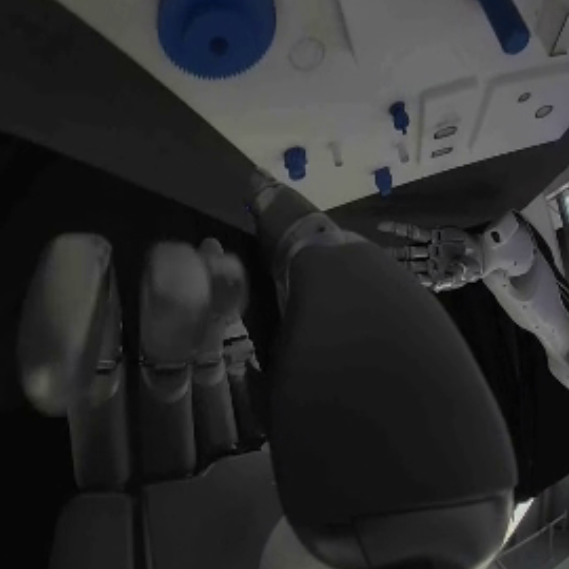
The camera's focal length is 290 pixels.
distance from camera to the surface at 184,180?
I'd estimate 27.0 cm.

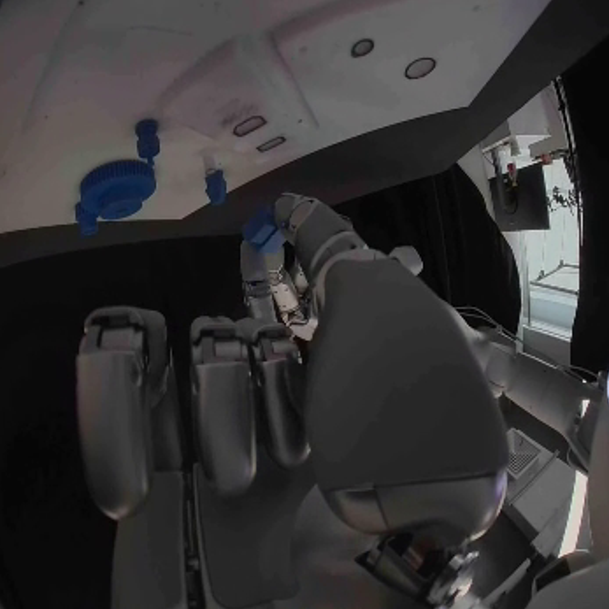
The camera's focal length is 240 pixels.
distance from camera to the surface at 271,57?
I'd estimate 9.4 cm.

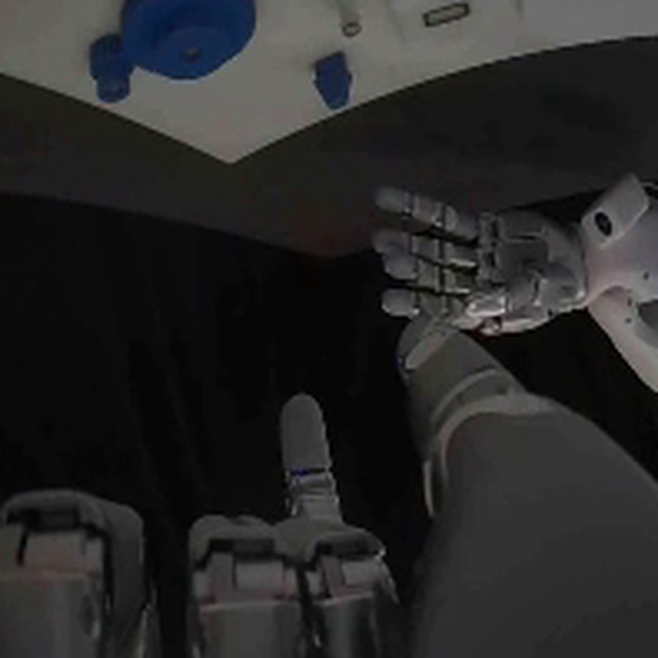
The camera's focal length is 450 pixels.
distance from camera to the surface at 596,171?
I'd estimate 53.6 cm.

